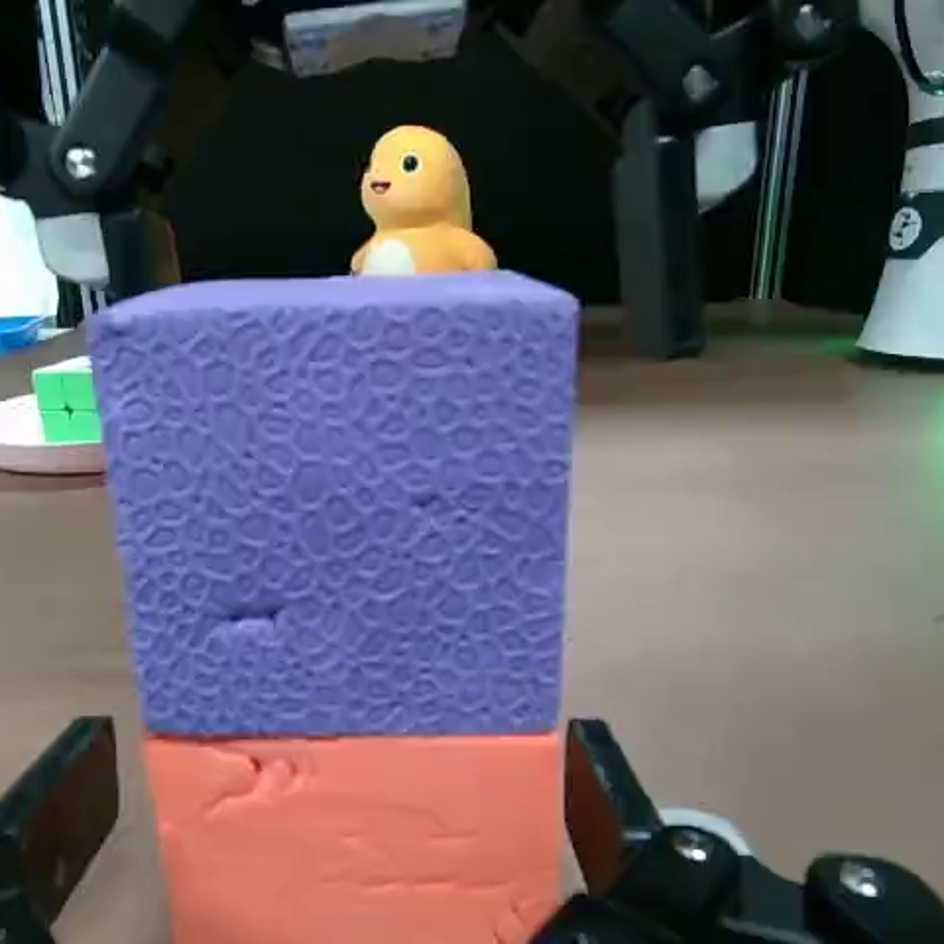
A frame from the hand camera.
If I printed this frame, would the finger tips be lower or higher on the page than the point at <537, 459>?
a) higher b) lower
b
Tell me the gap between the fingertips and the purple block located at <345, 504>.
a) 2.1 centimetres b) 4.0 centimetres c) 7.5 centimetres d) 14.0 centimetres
c
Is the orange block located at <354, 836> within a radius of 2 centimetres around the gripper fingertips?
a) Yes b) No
b
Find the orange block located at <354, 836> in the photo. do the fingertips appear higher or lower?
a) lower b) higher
b
